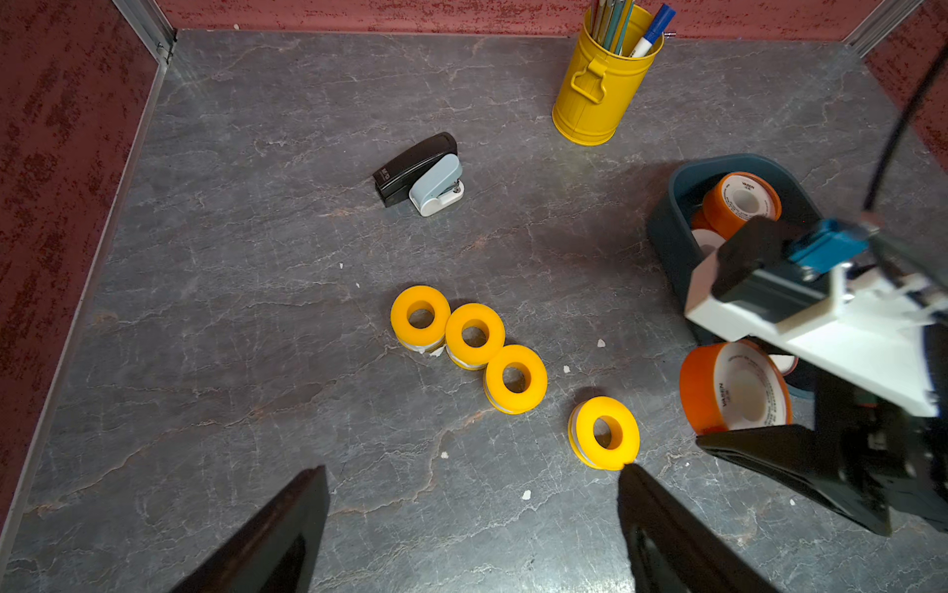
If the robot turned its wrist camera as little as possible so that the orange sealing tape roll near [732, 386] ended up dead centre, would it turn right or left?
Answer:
right
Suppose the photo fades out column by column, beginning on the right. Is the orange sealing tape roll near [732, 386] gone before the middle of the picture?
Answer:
yes
